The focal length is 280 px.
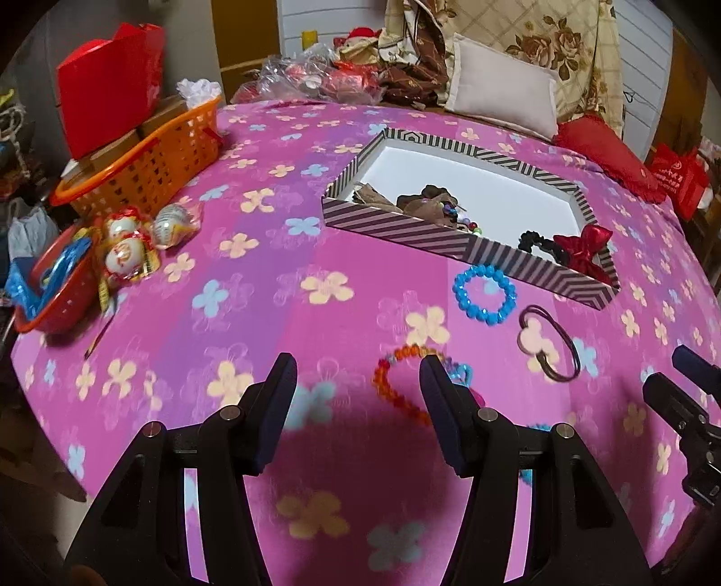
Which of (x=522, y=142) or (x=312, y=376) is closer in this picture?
(x=312, y=376)

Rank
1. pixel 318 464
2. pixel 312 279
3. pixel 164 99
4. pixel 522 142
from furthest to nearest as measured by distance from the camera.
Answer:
pixel 522 142, pixel 164 99, pixel 312 279, pixel 318 464

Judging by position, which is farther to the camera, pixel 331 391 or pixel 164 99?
pixel 164 99

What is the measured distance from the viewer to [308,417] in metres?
0.173

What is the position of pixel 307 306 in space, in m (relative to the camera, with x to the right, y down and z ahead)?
(-0.041, 0.009, 0.228)

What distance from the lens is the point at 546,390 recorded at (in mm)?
175

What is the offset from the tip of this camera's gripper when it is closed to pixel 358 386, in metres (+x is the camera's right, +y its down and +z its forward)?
(0.001, 0.029, 0.055)

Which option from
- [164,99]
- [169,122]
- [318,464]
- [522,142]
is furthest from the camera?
[522,142]

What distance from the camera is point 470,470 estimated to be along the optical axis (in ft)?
0.207

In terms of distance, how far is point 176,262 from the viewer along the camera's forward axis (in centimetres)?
26.3

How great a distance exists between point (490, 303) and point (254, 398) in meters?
0.211

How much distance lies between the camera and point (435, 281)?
0.795 ft

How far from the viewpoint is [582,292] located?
0.698ft

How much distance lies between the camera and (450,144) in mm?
364

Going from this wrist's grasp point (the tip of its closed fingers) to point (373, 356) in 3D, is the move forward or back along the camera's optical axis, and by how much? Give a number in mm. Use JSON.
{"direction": "forward", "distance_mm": 69}

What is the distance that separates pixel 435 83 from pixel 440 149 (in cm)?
52.3

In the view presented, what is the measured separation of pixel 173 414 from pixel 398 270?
229mm

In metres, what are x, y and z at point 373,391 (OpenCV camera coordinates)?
(0.012, 0.066, 0.184)

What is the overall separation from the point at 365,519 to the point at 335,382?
0.321 feet

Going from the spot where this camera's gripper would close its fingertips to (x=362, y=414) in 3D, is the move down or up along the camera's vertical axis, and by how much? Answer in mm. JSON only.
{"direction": "down", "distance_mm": 45}

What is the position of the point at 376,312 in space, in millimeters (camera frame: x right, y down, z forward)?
(16, 14, 224)

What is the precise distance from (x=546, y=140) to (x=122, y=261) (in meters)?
1.085

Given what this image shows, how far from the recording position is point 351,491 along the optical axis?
0.142 meters

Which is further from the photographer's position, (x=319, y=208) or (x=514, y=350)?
(x=319, y=208)

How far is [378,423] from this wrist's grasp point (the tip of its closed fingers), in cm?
6.5

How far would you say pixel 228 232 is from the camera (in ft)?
0.945

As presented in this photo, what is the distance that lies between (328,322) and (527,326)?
170 millimetres
